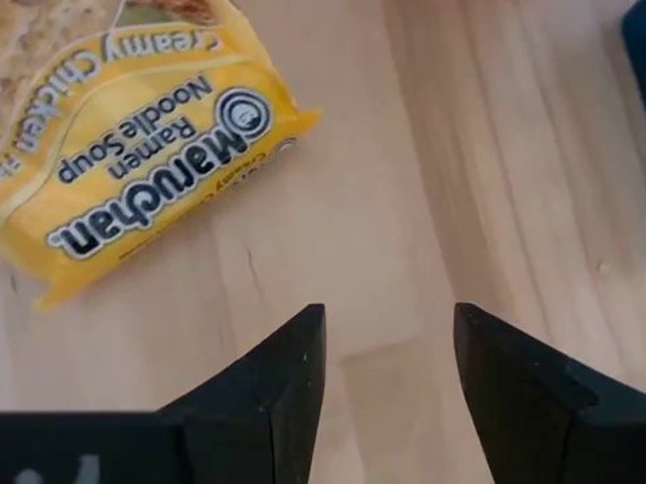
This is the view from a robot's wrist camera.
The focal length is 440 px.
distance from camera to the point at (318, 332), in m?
0.090 metres
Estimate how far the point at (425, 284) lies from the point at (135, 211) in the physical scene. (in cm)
14.0 centimetres
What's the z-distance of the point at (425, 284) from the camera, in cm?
22.3 centimetres
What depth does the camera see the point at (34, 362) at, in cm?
19.2 centimetres
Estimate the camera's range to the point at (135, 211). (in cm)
17.6 centimetres
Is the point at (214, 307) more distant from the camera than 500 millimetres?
nope
